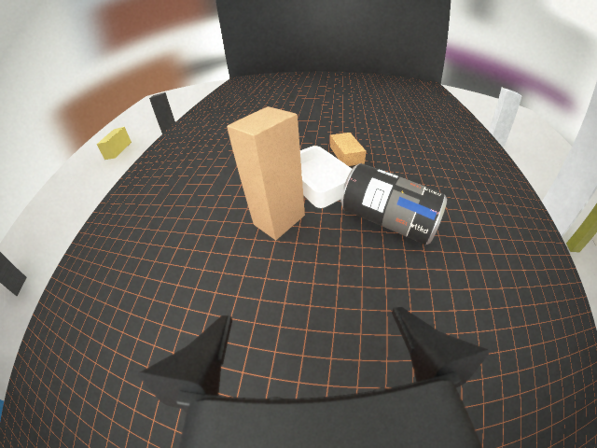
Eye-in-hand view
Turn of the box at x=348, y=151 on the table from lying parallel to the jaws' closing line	79°
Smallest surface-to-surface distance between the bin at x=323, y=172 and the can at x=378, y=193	5 mm
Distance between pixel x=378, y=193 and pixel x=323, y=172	134 mm
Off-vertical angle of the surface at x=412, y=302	90°
